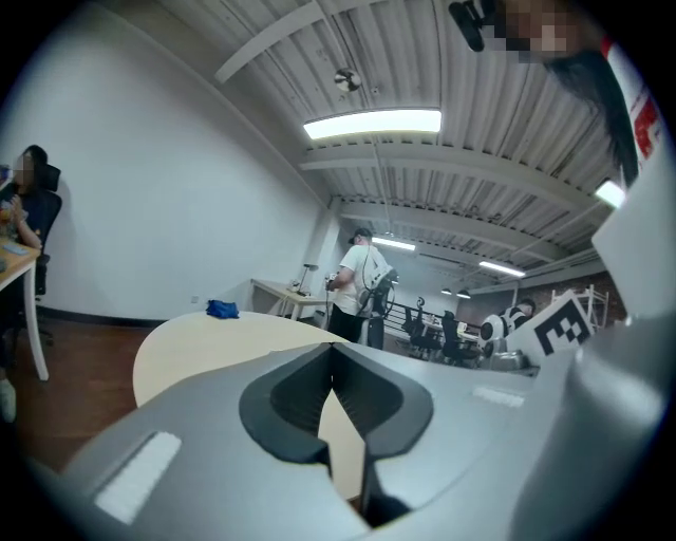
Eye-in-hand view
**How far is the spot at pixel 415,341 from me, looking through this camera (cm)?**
236.7

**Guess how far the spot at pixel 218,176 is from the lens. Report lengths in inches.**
50.9

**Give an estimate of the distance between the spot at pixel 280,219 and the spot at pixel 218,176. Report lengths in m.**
1.037

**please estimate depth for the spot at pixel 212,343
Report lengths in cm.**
43.4

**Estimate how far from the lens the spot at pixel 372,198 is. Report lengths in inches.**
112.6

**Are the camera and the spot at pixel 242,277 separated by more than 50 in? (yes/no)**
yes

